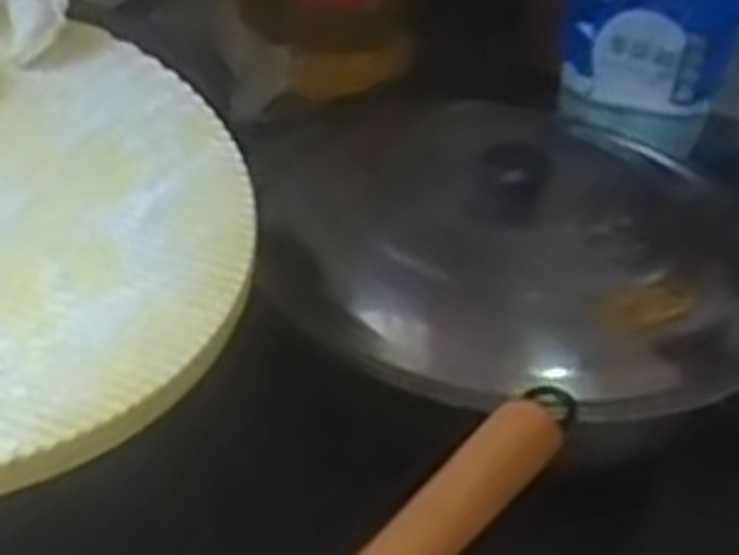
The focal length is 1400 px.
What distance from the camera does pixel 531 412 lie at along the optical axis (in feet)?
2.221

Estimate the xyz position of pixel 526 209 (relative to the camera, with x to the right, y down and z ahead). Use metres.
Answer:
(0.088, -0.039, 0.819)

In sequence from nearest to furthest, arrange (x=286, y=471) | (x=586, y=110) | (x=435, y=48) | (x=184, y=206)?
(x=184, y=206), (x=286, y=471), (x=586, y=110), (x=435, y=48)

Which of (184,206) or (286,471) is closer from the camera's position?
(184,206)

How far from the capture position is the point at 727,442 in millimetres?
913

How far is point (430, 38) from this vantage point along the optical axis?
1284mm

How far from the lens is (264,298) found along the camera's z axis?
0.786 metres

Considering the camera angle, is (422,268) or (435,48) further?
(435,48)

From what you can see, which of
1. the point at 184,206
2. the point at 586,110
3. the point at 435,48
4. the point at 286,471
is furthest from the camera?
the point at 435,48

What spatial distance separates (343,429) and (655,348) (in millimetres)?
193

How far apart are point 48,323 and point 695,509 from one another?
53.6cm

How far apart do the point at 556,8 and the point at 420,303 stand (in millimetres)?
448

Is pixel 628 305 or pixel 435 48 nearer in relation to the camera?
pixel 628 305

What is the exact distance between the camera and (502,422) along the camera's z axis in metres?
0.666

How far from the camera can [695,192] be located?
0.949 metres

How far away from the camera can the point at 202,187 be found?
2.210ft

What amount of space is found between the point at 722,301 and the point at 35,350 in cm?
45.8

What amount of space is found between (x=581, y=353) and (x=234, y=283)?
9.65 inches

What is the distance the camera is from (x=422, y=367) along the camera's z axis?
0.766 m

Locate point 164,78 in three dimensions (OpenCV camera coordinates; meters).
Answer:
(-0.109, -0.107, 0.744)

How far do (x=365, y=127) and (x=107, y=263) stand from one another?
1.333ft

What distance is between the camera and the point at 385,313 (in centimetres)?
80.9

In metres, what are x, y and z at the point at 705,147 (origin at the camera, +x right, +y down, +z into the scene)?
(0.248, -0.097, 1.097)
